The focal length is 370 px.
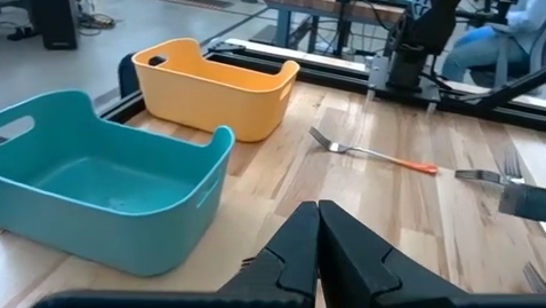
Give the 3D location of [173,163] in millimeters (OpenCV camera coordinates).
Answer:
(-101, 9, 380)

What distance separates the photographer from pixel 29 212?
271 millimetres

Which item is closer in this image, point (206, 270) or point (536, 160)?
point (206, 270)

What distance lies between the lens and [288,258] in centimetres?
6.9

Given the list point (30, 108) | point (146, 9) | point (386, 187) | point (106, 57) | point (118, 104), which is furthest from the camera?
point (146, 9)

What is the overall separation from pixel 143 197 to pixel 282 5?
1503mm

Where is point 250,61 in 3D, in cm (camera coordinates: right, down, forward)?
(-4.2, -17.5, 70.2)

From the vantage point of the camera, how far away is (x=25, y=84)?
255.6cm

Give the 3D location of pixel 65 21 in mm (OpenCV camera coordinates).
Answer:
(-1746, -1117, 3163)

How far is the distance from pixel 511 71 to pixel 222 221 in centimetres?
190.6

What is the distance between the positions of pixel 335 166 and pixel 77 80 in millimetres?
2713

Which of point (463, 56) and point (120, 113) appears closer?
point (120, 113)

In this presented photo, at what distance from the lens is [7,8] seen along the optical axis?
3.620 meters

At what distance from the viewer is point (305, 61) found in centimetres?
75.0

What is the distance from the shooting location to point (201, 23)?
4259 mm

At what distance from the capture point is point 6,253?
0.970ft

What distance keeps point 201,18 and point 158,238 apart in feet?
15.049

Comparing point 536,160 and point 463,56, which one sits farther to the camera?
point 463,56

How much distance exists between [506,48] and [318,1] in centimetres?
92.9

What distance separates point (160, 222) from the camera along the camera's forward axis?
25.0cm

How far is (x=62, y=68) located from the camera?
9.338ft

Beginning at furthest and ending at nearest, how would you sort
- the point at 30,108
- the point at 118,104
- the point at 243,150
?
the point at 118,104
the point at 243,150
the point at 30,108

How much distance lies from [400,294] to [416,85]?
0.644 m
